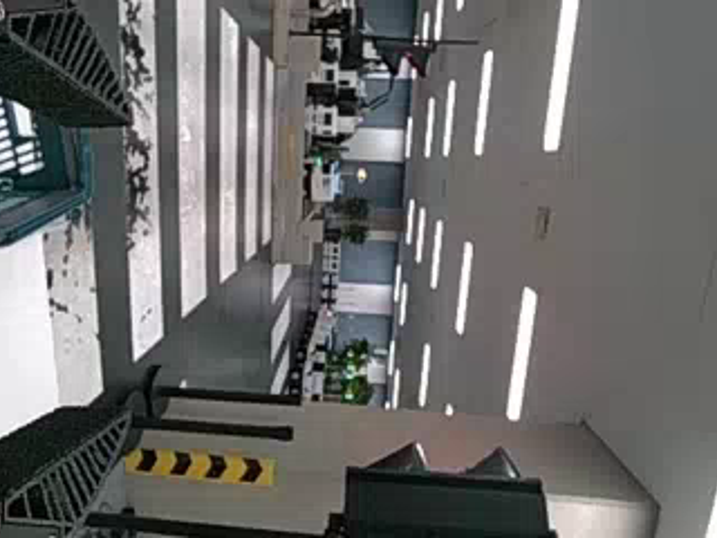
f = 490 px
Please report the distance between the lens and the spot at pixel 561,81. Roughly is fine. 390 centimeters or so.
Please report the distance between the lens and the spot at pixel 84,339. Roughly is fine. 201 centimeters or so.
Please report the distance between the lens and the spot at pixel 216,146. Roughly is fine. 375 centimeters or so.
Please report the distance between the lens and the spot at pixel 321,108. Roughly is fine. 864 centimeters or so.
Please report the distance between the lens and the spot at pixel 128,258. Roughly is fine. 239 centimeters or so.
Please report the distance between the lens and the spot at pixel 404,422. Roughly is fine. 309 centimeters or so.
